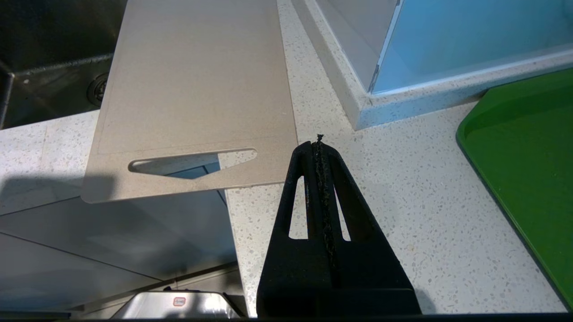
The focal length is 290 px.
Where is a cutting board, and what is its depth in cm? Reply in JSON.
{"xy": [198, 96], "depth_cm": 39.9}
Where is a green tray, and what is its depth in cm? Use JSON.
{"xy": [514, 135], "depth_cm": 37.2}
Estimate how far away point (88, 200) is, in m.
0.335
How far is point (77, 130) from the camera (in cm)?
38.0
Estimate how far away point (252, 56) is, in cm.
43.2
